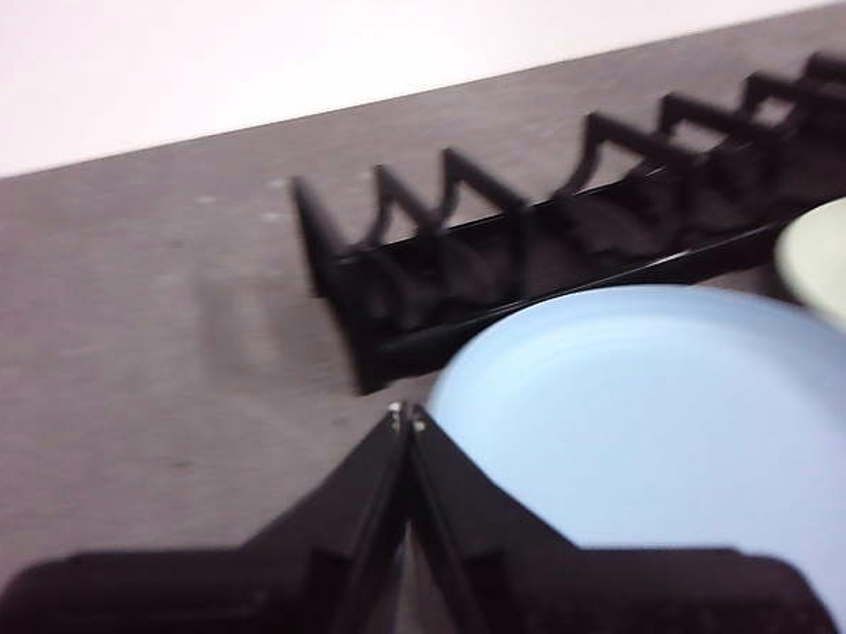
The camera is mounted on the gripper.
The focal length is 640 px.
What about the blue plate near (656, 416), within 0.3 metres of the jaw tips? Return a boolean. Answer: true
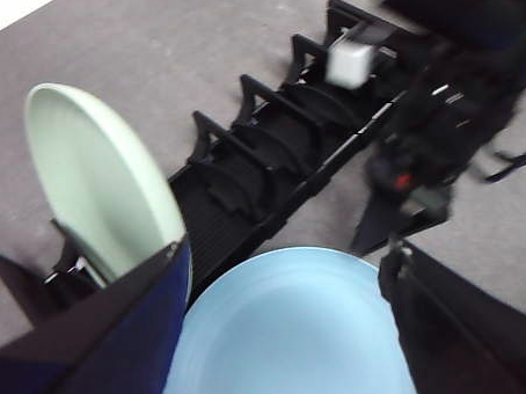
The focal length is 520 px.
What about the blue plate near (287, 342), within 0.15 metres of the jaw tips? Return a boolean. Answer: false
